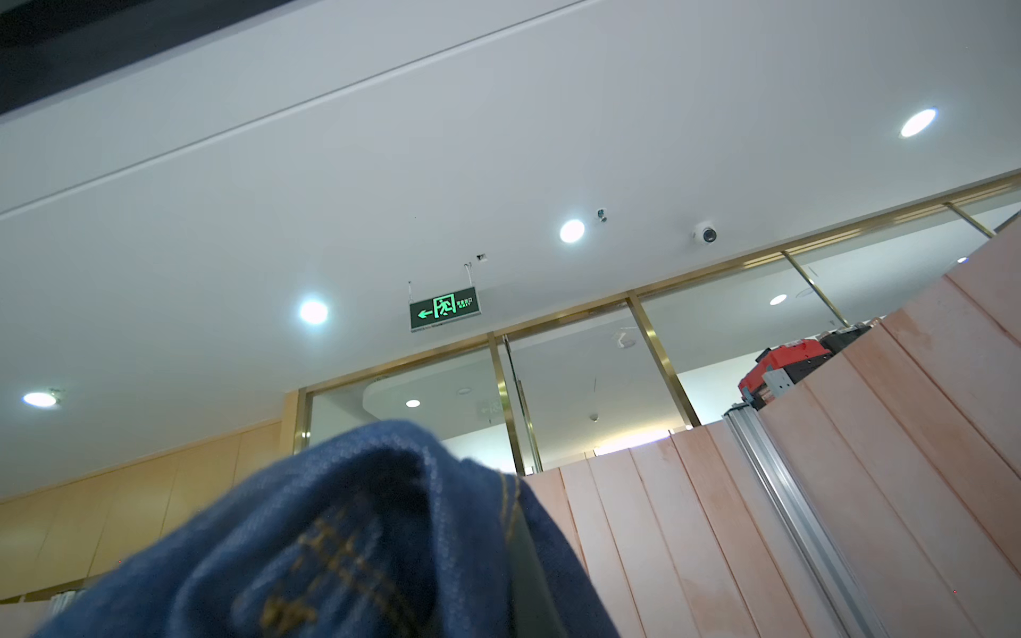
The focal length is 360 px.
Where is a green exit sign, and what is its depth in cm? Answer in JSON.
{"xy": [452, 307], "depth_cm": 205.7}
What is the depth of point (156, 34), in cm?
128.3
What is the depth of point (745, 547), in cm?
50.4
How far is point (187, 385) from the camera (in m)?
2.221
